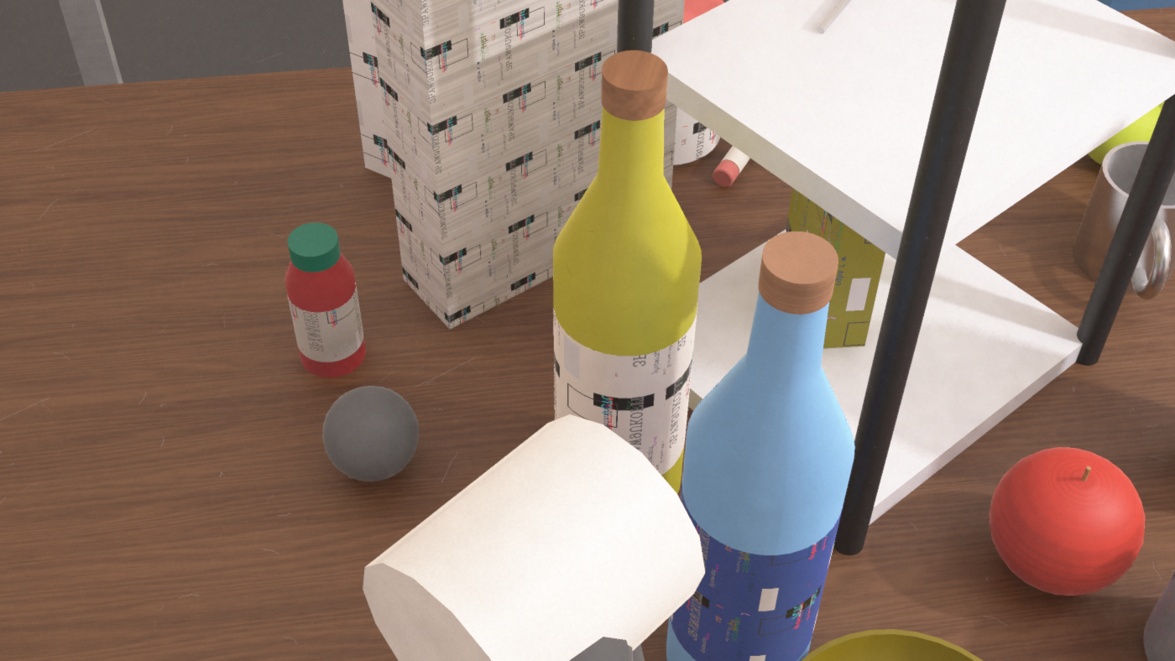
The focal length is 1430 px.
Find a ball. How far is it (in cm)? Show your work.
Position in the image: (370, 434)
Edges: (322, 433), (418, 433)
Size in the image = 418 - 322 = 96 px
Actual size ≈ 5.5 cm
Depth = focal length · actual size / size in the image = 1430 · 5.5 / 96 = 81.9 cm
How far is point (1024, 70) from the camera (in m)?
0.75
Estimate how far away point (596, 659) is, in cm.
37.7
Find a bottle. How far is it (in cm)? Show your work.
Position in the image: (767, 473)
Edges: (685, 441), (853, 457)
Size in the image = √((853 - 685)² + (457 - 441)²) = 169 px
Actual size ≈ 7.5 cm
Depth = focal length · actual size / size in the image = 1430 · 7.5 / 169 = 63.5 cm
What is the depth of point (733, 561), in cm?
65.8
